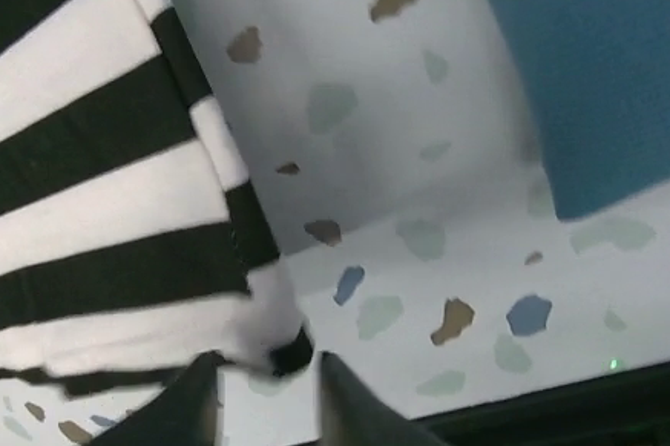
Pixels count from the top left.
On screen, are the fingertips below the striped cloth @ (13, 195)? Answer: Yes.
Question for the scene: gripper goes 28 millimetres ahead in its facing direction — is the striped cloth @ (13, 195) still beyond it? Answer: Yes
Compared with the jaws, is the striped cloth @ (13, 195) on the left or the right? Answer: Easy: left.
